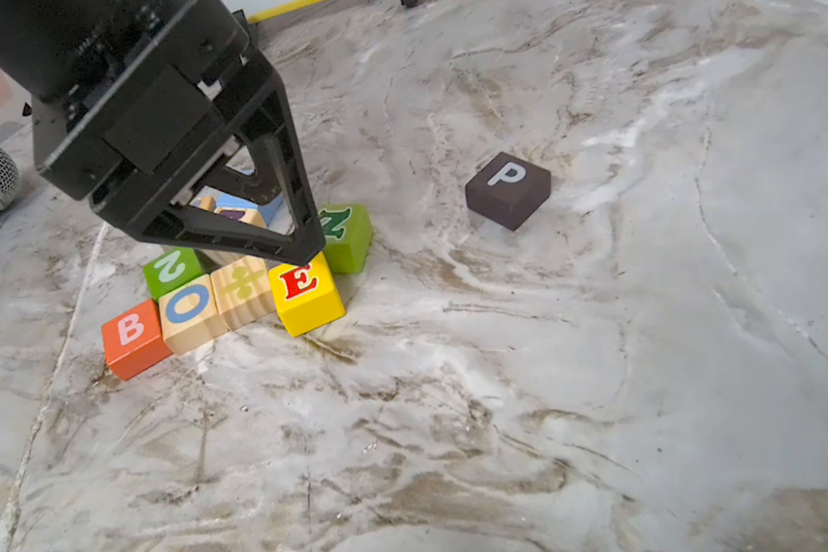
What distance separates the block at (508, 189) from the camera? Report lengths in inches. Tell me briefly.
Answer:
10.1 inches or so.
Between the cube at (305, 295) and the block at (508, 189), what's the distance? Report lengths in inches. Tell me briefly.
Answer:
It's about 4.2 inches.
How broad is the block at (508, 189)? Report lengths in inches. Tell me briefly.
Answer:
1.3 inches or so.
